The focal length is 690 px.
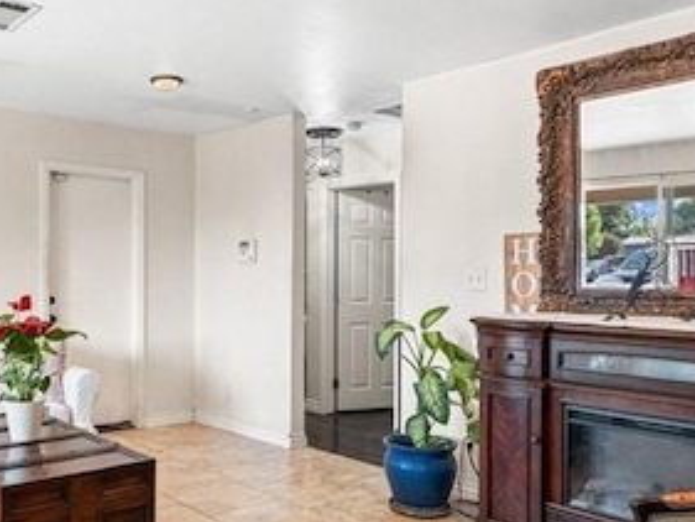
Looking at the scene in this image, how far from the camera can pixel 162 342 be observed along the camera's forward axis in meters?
5.50

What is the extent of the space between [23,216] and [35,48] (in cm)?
168

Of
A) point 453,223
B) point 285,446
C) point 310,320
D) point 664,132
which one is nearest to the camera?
point 664,132

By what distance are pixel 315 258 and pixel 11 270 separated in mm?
2765

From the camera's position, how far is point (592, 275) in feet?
11.7

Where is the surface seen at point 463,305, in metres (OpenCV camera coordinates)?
(0.61, 0.26, 4.04)

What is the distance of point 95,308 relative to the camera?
203 inches

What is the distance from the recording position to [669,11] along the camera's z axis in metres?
3.40

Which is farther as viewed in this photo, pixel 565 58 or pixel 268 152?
pixel 268 152

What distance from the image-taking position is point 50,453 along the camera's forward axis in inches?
100

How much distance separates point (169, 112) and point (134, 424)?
8.09 ft

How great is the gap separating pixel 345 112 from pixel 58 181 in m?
2.20

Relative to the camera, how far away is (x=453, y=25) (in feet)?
11.3

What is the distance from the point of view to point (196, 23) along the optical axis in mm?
3205

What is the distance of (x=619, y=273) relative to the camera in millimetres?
3504

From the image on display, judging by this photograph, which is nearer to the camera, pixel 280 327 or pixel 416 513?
pixel 416 513

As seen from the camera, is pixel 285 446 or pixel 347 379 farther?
pixel 347 379

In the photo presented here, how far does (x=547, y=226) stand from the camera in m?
3.70

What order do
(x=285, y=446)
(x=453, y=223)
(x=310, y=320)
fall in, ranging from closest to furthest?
1. (x=453, y=223)
2. (x=285, y=446)
3. (x=310, y=320)

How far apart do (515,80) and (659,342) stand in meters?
1.63

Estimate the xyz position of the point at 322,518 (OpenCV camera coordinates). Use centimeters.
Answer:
(-15, 133, 356)

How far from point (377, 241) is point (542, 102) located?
9.96 ft

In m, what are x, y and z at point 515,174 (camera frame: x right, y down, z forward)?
(0.84, -0.45, 3.88)
